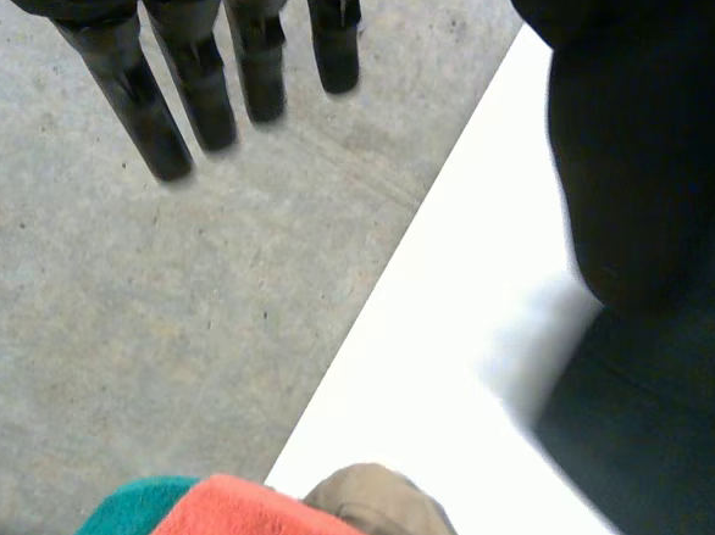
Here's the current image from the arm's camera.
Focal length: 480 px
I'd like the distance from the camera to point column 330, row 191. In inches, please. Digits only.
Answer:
22.5
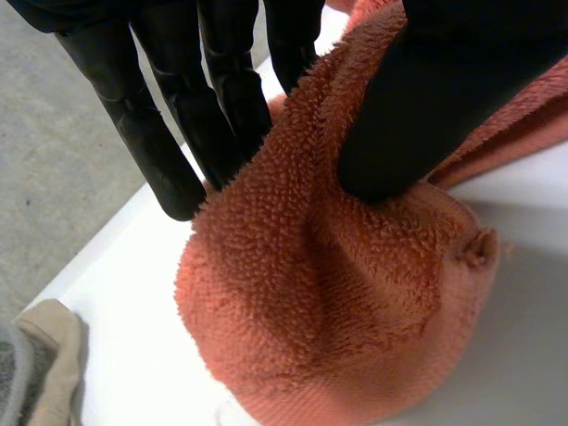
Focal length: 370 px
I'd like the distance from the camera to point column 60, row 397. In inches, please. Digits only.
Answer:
7.2
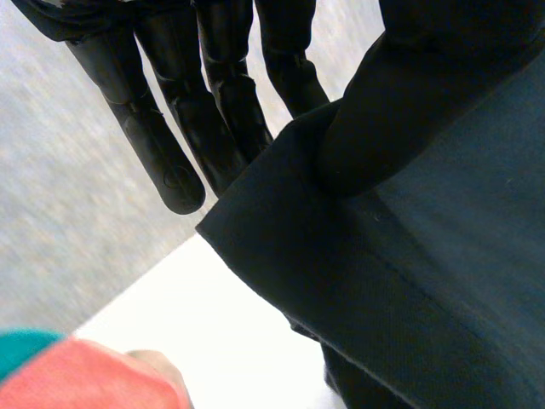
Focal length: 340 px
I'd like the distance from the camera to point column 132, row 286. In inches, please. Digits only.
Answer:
27.8
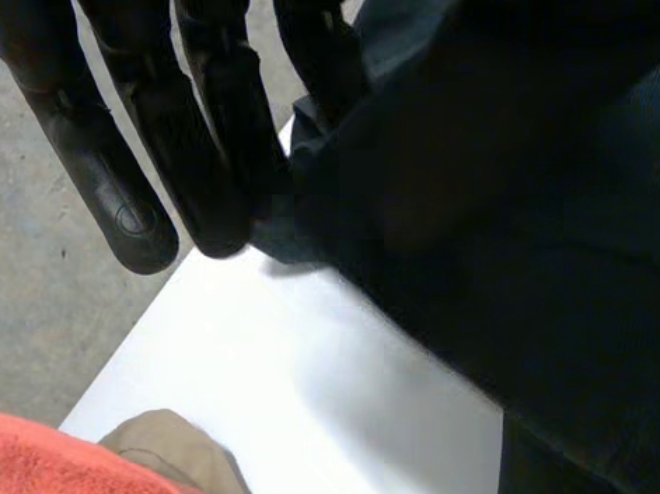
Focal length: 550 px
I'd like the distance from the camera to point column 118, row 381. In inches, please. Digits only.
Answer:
18.8
